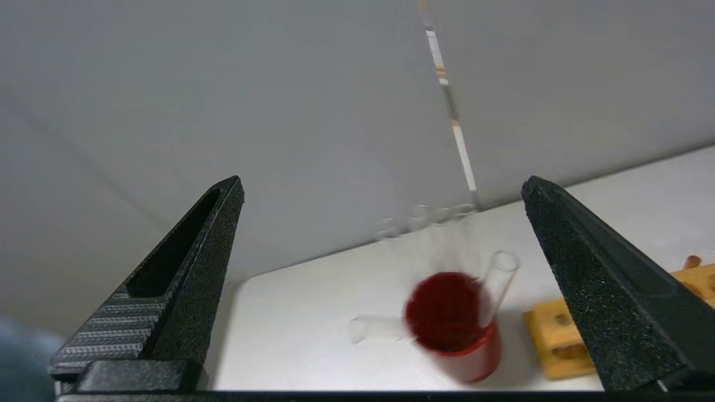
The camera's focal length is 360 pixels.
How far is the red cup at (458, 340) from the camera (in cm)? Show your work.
Real span ≈ 10.9 cm
Edges: (431, 275), (476, 381)
Span in pixels = √((476 − 431)² + (381 − 275)²) = 115 px
Depth = focal length × real span ÷ span in pixels = 360 × 10.9 ÷ 115 = 34.1 cm
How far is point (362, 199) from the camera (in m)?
0.480
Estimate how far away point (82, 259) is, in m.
0.548
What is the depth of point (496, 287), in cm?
41.2
